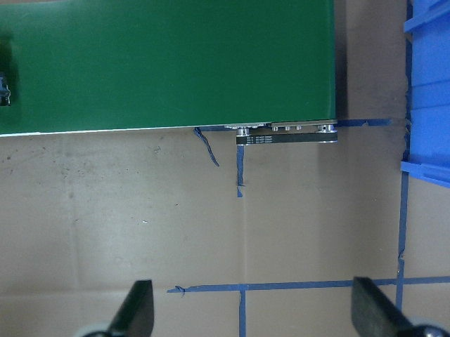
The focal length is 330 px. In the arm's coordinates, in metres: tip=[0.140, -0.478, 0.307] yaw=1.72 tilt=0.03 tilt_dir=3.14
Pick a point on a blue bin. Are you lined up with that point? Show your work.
Blue bin: pixel (429, 164)
Spot straight below the gripper: (234, 195)
Offset right in the image ≈ 0.240 m
Offset up in the image ≈ 0.045 m
Image right, in the arm's axes = (cos(yaw), sin(yaw)) = (cos(1.72), sin(1.72)) = (-0.149, 0.989)
Image up, in the arm's axes = (-sin(yaw), cos(yaw)) = (-0.989, -0.149)
Move = offset right × image right + offset up × image up = 0.240 × (-0.149, 0.989) + 0.045 × (-0.989, -0.149) = (-0.080, 0.231) m
Goal = tip + move = (0.140, -0.478) + (-0.080, 0.231) = (0.060, -0.247) m
Length of the move = √((-0.080)² + 0.231²) = 0.244 m
Lined up (within 0.02 m)? 0.244 ≥ 0.02, so no
